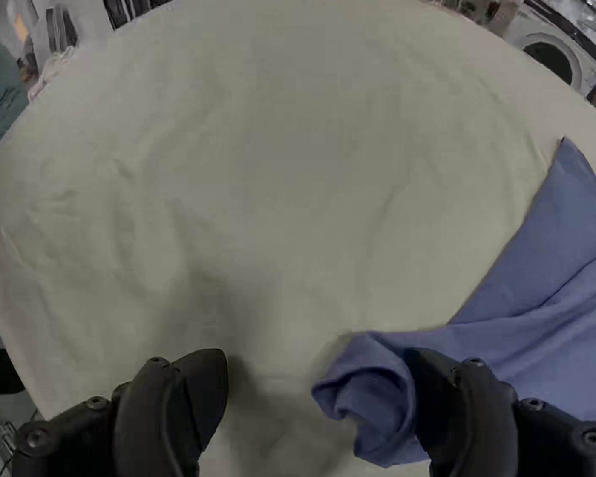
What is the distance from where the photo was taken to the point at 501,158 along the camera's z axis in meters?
0.164

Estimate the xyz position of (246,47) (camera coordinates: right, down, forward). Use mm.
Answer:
(-57, -202, 203)

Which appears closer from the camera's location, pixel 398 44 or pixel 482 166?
pixel 482 166

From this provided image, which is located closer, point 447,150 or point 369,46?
point 447,150

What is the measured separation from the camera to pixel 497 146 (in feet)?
0.555

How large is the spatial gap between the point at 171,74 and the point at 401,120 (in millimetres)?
236

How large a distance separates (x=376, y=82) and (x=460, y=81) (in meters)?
0.115

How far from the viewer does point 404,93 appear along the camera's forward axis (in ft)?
0.598

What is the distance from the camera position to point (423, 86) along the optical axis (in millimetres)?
185

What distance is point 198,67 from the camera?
199 millimetres

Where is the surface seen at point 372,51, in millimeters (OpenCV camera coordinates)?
(77, -200, 200)

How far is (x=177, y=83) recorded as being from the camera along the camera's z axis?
19.4 centimetres

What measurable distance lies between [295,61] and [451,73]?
0.582 feet

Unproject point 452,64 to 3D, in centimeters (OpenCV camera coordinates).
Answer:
(18.5, -21.5, 20.5)

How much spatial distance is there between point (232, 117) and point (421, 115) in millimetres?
162

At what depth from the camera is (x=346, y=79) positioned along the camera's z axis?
0.613ft

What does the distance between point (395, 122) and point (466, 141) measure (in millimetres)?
70

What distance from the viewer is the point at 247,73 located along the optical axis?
19.2cm

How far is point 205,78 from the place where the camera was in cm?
19.3

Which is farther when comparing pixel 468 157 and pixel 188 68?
pixel 188 68

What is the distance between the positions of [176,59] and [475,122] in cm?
32.5
